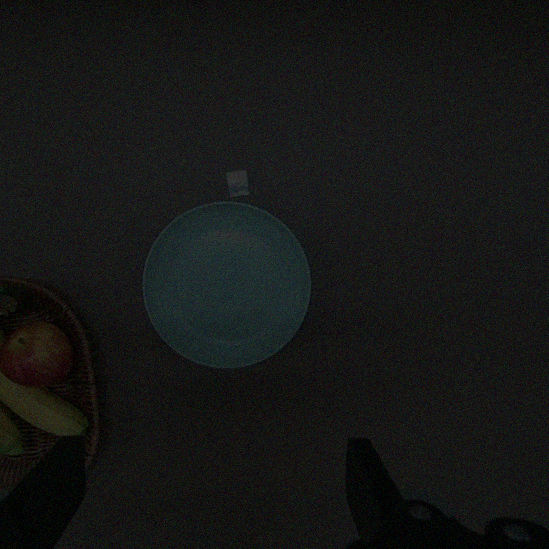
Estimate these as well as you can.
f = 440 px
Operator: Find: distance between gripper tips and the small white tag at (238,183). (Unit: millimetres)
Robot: approx 414 millimetres
